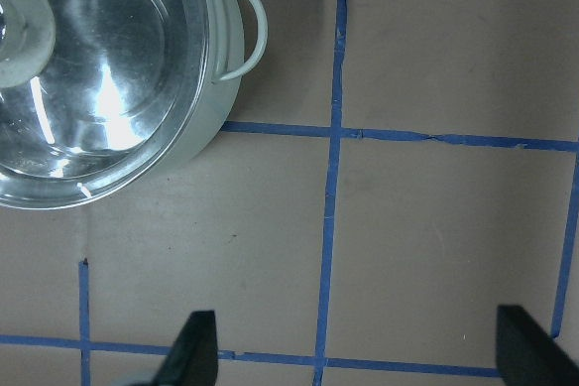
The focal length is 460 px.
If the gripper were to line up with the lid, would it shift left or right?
To grasp the lid, the jaws have to slide left.

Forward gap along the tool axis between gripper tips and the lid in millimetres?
Only counting the approach direction, the lid is forward of the fingertip plane by 251 millimetres.

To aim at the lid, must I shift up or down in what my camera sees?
Seen from the hand camera, aiming at the lid calls for a shift up.

